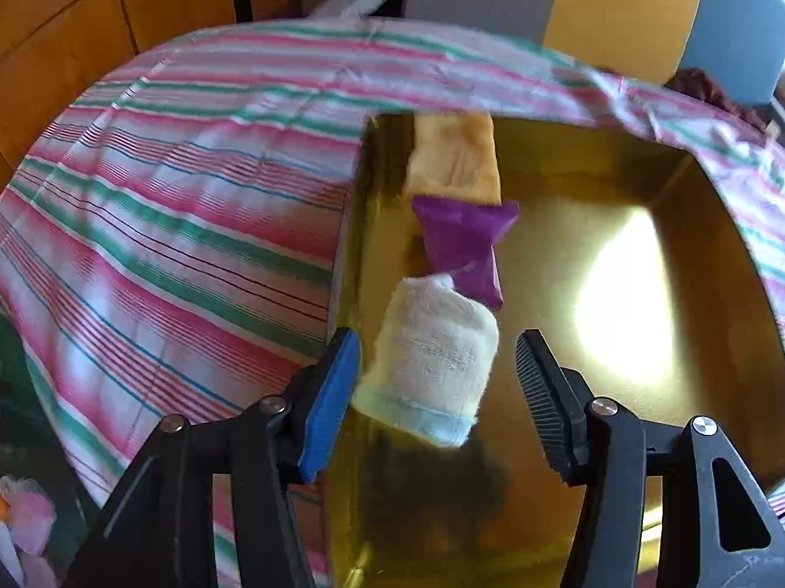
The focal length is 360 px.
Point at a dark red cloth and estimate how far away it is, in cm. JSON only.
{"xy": [689, 81], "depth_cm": 52.6}
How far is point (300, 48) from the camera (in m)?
0.379
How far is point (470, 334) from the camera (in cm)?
15.3
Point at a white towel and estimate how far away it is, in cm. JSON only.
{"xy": [424, 383], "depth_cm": 13.7}
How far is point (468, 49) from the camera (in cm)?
38.3
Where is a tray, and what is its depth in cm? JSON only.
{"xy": [625, 257], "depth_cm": 24.0}
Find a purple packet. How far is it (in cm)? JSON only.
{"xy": [460, 231], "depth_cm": 18.4}
